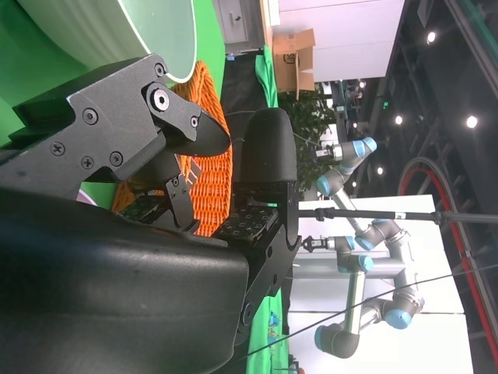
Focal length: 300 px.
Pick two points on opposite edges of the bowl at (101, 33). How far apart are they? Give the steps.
True size ≈ 13.5 cm
Edges: (53, 41), (196, 41)
Size in pixels = 196 - 53 = 143 px
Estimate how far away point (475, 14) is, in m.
3.48
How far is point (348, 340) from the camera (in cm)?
134.2
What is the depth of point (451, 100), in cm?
413.2
